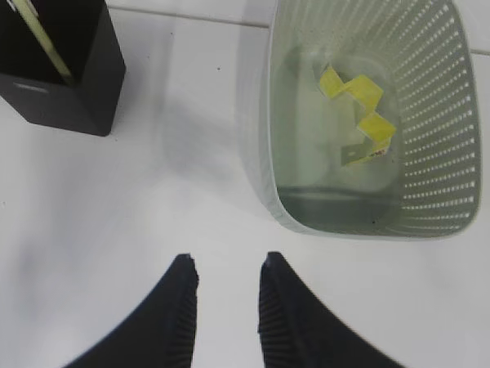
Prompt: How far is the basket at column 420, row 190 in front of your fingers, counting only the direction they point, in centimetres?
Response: 21.2 centimetres along the approach axis.

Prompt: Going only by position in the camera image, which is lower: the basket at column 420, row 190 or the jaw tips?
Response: The jaw tips are lower in the camera image.

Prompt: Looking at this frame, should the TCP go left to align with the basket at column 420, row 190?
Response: no

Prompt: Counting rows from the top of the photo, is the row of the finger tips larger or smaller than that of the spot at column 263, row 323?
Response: The row number is smaller for the finger tips.

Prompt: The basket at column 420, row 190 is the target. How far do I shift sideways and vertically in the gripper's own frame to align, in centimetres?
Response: It's 17.2 centimetres right and 7.9 centimetres down.

